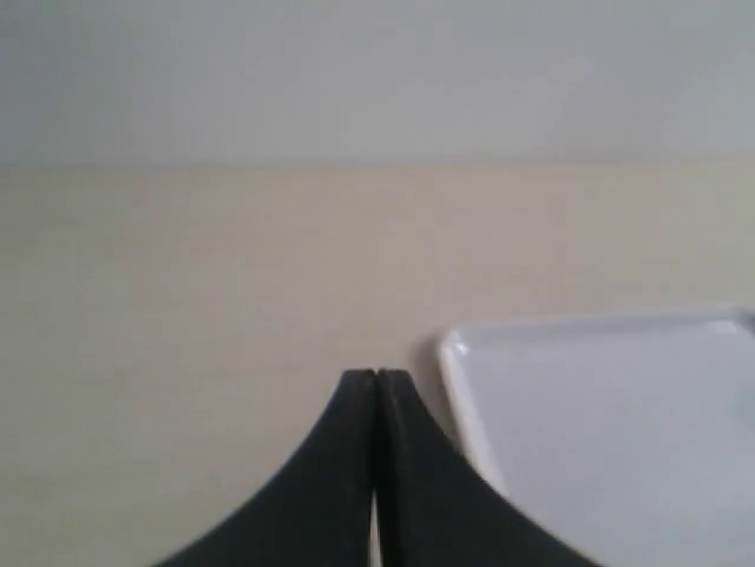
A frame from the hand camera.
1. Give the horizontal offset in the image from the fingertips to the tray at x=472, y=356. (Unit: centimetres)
right 6.3 cm
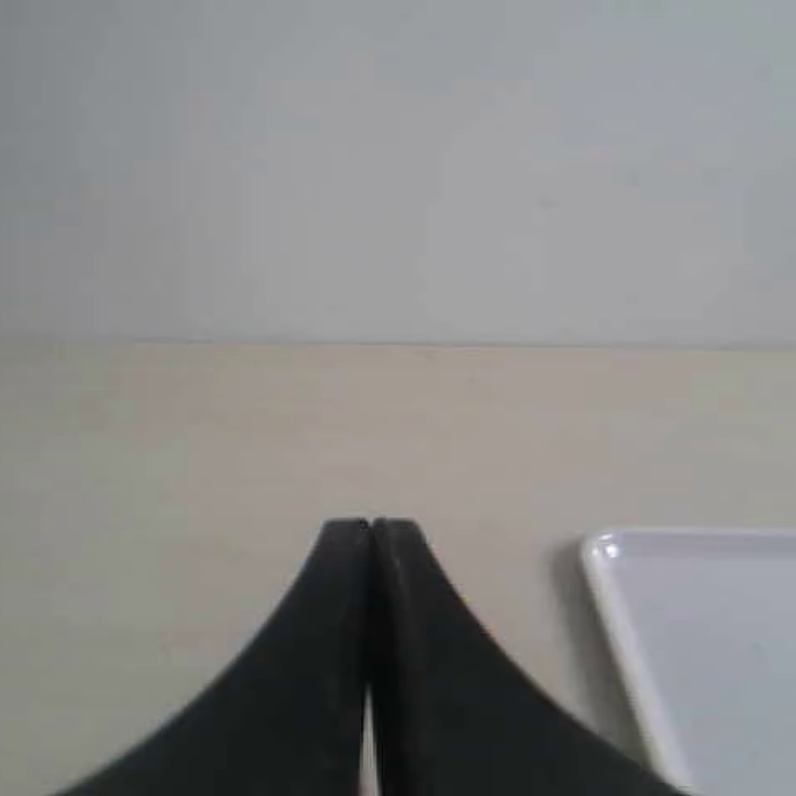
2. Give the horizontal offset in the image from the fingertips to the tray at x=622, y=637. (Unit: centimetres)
right 11.8 cm
